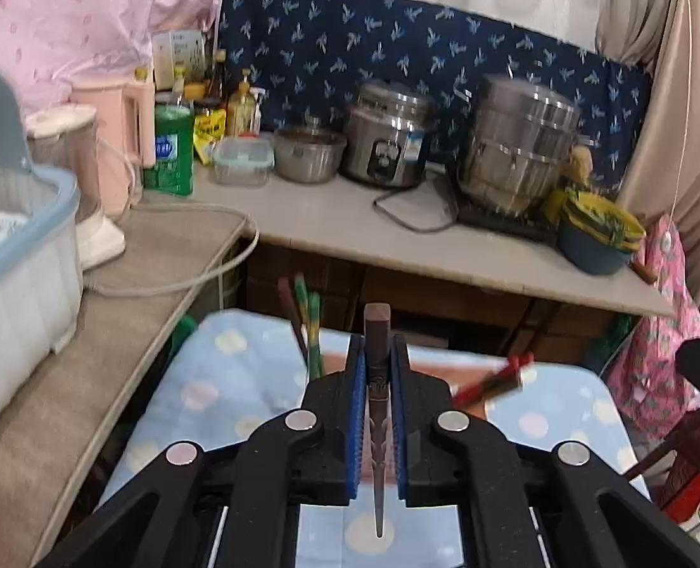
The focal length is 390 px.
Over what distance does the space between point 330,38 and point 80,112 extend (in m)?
0.838

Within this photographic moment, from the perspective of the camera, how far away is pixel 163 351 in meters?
0.532

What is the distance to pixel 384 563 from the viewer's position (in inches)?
12.69

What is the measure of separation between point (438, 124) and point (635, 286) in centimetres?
77.3

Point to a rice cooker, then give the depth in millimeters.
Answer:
(386, 143), 907 millimeters

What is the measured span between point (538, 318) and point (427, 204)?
1.393 ft

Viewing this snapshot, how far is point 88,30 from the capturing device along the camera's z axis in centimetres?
50.5

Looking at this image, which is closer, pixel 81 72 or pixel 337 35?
pixel 81 72

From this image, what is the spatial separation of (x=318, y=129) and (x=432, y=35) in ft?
1.541

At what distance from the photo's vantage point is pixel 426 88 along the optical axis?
1.062 m

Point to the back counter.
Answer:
[439,238]

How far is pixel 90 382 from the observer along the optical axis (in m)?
0.360

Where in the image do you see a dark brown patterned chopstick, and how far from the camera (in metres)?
(377,421), 0.126 metres

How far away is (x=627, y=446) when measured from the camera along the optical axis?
45.2 cm

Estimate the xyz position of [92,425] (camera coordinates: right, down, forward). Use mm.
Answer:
(-268, 153, 321)

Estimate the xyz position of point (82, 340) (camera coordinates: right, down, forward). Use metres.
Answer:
(-0.335, 0.079, 0.401)

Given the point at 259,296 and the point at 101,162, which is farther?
the point at 259,296

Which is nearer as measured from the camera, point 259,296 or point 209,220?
point 209,220

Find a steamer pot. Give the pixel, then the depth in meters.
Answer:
[522, 148], 0.788 meters

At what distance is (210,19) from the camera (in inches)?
38.59

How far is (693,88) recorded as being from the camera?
73.2cm
